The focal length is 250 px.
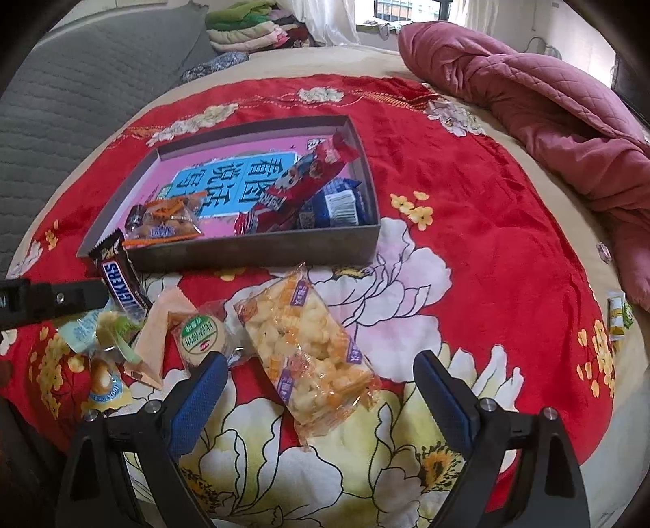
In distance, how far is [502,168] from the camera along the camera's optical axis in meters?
0.271

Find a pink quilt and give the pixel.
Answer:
(548, 106)

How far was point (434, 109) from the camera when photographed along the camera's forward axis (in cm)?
34.8

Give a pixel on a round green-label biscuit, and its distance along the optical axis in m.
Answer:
(201, 334), 0.136 m

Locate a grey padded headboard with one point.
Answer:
[73,81]

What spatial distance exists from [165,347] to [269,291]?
0.089 m

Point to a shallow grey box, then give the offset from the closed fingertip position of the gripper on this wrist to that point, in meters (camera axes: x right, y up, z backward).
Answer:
(252, 250), offset (-0.050, 0.060, -0.039)

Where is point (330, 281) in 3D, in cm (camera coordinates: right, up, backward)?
(0.5, 0.2, -17.2)

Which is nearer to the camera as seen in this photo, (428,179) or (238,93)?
(428,179)

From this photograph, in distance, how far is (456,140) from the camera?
0.307 metres

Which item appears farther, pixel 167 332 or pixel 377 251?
pixel 377 251

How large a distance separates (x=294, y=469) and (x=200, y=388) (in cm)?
6.9

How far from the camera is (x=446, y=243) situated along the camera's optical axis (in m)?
0.183

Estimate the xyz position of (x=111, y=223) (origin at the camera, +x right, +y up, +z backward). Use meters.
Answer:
(-0.255, 0.073, -0.215)

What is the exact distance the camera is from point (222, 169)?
0.852 ft

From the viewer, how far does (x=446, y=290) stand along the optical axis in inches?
6.21

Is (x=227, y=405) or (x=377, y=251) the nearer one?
(x=227, y=405)

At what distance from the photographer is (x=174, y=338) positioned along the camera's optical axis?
5.37 inches

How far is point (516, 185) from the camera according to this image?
238mm

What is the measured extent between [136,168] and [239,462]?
0.367m

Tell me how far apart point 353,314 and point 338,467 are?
0.092 meters
